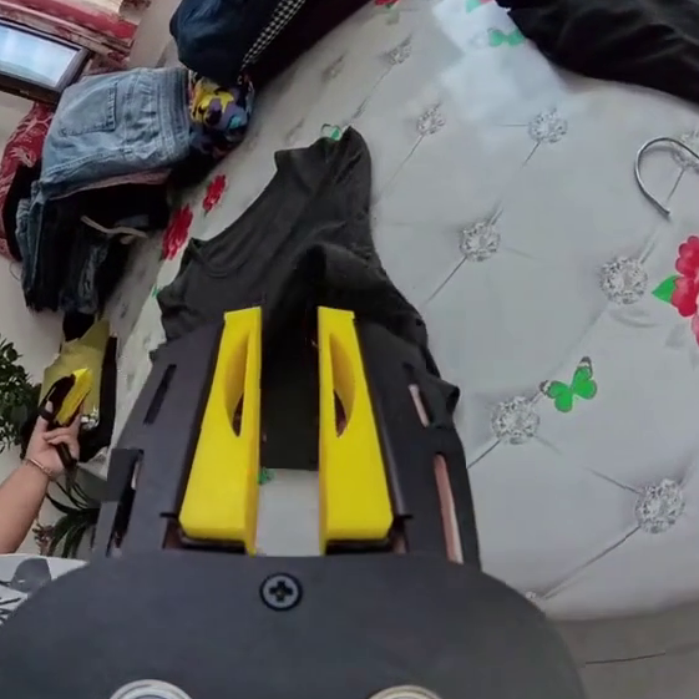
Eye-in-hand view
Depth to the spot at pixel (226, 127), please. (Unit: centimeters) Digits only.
49.0
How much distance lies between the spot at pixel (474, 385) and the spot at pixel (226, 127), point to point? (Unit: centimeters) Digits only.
54.8
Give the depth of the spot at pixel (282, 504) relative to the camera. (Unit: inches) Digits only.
13.4
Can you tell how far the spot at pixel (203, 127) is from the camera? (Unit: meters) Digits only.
0.492
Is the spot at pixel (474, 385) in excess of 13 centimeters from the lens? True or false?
true
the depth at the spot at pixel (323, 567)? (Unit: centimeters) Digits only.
5.1
